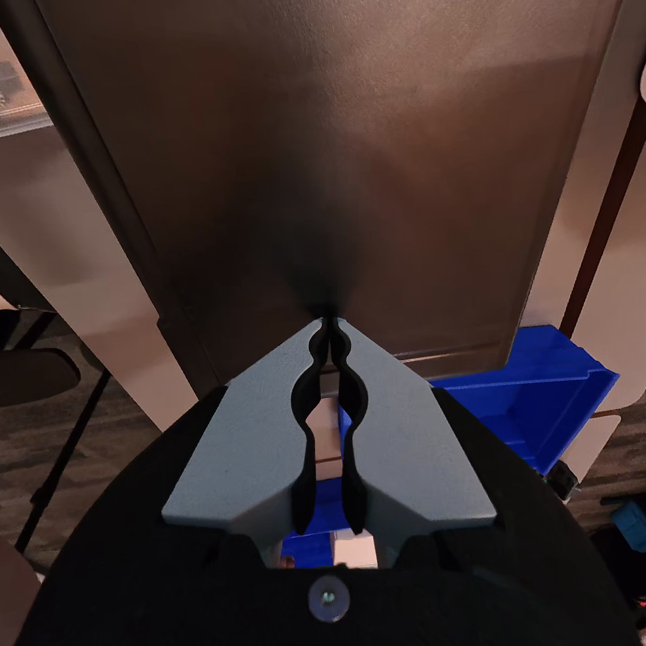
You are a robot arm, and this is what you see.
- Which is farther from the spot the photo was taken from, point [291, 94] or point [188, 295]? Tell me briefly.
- Looks like point [188, 295].
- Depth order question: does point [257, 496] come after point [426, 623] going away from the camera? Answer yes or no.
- yes
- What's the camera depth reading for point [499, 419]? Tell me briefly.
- Somewhere near 55.3 cm.
